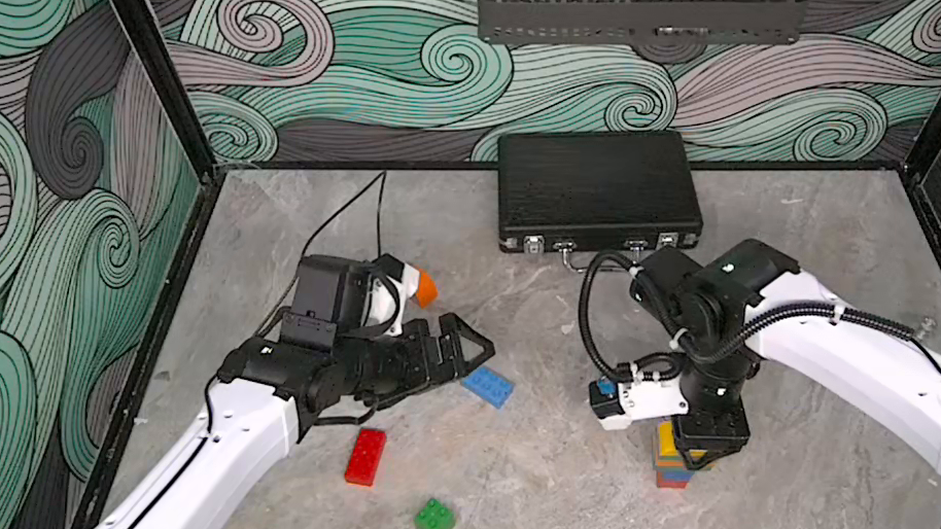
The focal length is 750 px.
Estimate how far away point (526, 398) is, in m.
0.97
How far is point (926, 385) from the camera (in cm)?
49.2
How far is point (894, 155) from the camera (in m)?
1.28
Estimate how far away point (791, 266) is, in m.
0.60
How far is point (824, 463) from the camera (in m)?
0.91
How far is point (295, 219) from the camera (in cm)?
117.7
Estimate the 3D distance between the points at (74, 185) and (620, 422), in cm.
72.5
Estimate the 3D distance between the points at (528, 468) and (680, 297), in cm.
39.9
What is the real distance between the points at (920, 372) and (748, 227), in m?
0.69
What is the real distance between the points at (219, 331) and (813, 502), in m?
0.80
